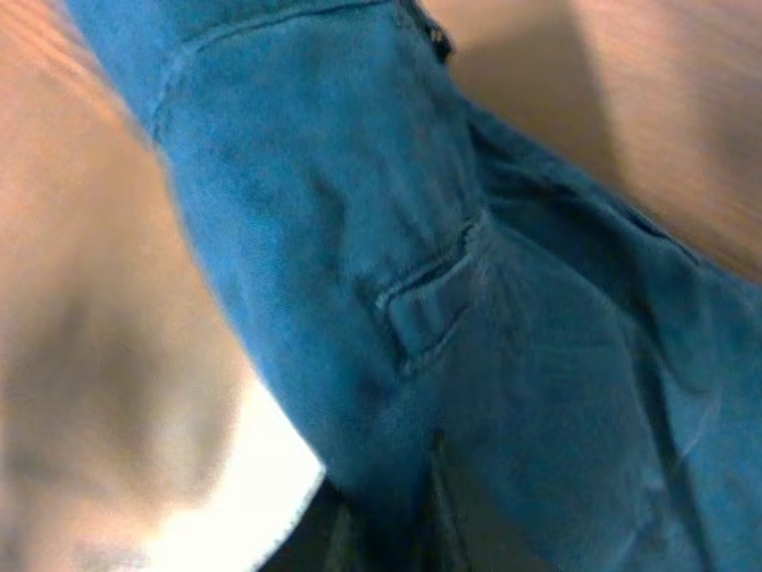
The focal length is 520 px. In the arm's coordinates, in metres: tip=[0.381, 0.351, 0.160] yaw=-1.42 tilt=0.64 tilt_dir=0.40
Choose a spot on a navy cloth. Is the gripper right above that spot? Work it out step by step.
Navy cloth: at (621, 405)
Going straight down, the gripper lands at: (452, 418)
Error right in the picture ≈ 0.086 m
Error up in the picture ≈ 0.006 m
Picture right, in the arm's axes = (cos(yaw), sin(yaw)) = (cos(-1.42), sin(-1.42)) = (0.150, -0.989)
Picture up, in the arm's axes = (-sin(yaw), cos(yaw)) = (0.989, 0.150)
Move = error right × picture right + error up × picture up = 0.086 × (0.150, -0.989) + 0.006 × (0.989, 0.150) = (0.019, -0.084) m
Goal = tip + move = (0.381, 0.351) + (0.019, -0.084) = (0.400, 0.267) m
Length of the move = √(0.019² + (-0.084)²) = 0.086 m
Lined up (within 0.02 m)? 0.086 ≥ 0.02, so no
